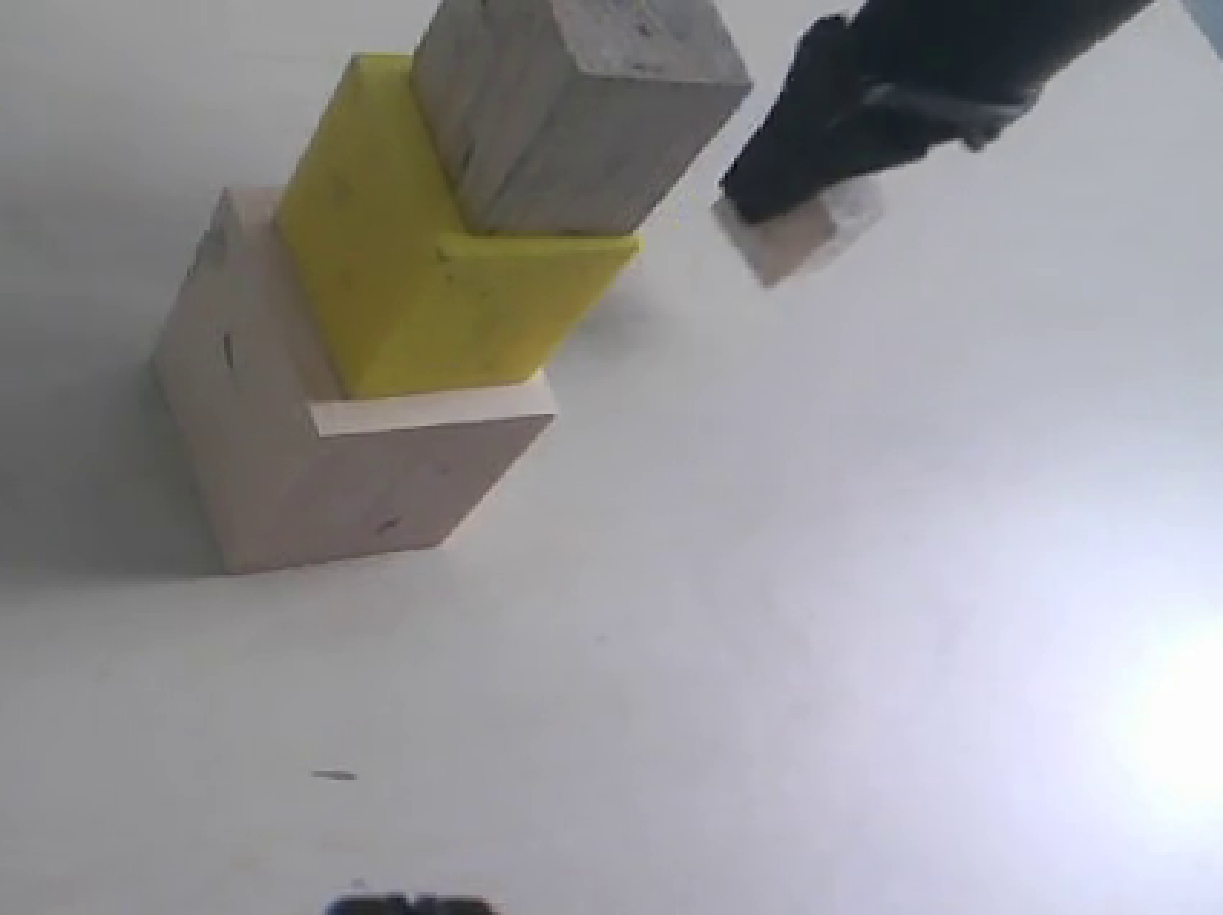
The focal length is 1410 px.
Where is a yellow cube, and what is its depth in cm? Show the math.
Location: (430, 303)
Endpoints: (300, 165), (547, 358)
Size in the image = sqrt((547 - 300)^2 + (358 - 165)^2) = 313 px
Physical size ≈ 8.3 cm
Depth = focal length * physical size / size in the image = 1410 * 8.3 / 313 = 37.4 cm
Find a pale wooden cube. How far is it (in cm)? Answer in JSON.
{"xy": [309, 473], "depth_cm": 38.2}
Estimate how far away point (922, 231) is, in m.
0.670
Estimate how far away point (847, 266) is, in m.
0.631
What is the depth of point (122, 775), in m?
0.385
